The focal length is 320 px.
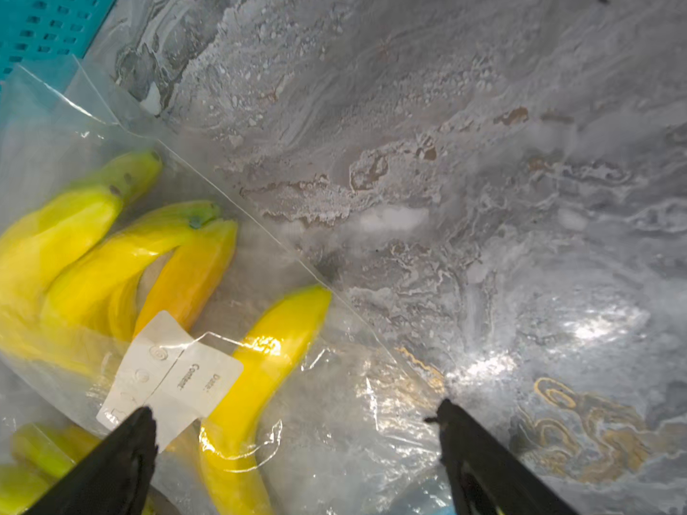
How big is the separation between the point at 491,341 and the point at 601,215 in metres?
0.065

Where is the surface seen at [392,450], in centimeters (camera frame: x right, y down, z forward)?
(2.6, 10.3, 19.4)

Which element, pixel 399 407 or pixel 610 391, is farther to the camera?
pixel 399 407

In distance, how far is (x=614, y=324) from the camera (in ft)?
0.479

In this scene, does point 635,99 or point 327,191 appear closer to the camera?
point 635,99

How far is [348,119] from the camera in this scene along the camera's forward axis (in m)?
0.163

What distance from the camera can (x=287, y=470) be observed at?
227 millimetres

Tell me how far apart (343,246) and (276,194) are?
49 mm

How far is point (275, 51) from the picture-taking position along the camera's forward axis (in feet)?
0.552

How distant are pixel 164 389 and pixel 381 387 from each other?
0.118 m

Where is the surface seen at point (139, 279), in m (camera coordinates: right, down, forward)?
(-0.118, 0.012, 0.171)

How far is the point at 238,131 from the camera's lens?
0.610ft

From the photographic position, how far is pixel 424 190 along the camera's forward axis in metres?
0.159

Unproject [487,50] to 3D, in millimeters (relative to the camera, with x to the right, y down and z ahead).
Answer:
(59, -80, 139)

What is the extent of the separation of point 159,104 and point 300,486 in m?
0.266

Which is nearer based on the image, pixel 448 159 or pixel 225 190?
pixel 448 159

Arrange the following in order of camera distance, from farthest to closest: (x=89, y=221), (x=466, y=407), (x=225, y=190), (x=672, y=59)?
(x=225, y=190) → (x=466, y=407) → (x=89, y=221) → (x=672, y=59)

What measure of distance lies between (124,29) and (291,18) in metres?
0.136

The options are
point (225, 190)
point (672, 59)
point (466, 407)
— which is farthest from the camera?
point (225, 190)

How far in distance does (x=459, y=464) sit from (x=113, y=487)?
87 millimetres

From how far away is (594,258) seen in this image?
14.3 centimetres

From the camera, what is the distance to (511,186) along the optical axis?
0.482 ft

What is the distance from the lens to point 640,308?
142 mm
